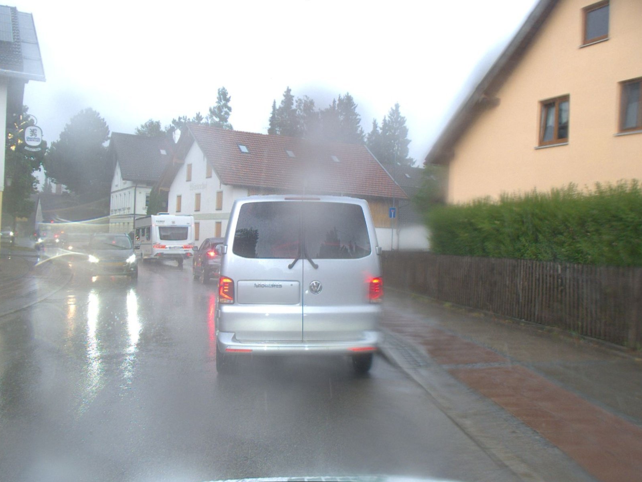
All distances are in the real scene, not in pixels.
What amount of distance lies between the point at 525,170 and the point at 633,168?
338 centimetres

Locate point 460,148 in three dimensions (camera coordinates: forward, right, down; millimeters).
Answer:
(20574, 4397, -2790)

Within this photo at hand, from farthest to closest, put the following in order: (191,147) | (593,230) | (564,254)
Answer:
(191,147) > (564,254) > (593,230)

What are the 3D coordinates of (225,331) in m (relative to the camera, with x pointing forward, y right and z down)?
(6.52, -0.96, 0.87)

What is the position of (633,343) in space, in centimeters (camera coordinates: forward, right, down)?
(850, 405, 126)

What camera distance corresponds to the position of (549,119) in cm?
1772

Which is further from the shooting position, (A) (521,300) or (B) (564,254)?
(A) (521,300)

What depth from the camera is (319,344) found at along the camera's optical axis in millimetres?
6591

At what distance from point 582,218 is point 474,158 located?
10.2m

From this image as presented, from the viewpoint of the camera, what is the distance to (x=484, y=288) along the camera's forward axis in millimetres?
12908

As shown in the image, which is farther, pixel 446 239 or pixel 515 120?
pixel 515 120

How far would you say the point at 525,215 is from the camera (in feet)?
37.9

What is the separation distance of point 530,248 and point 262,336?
6.66 meters

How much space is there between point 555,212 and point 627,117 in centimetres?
625

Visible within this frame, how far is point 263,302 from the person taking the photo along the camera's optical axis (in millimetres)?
6615

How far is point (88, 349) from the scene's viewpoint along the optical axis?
8676 millimetres

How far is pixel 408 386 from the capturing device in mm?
6684

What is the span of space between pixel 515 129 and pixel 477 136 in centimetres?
160

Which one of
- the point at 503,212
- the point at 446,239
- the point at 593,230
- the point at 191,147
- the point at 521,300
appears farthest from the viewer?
the point at 191,147

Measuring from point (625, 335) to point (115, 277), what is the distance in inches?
730

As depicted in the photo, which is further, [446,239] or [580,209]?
[446,239]

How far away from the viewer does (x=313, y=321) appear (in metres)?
6.61

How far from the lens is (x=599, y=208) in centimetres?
963
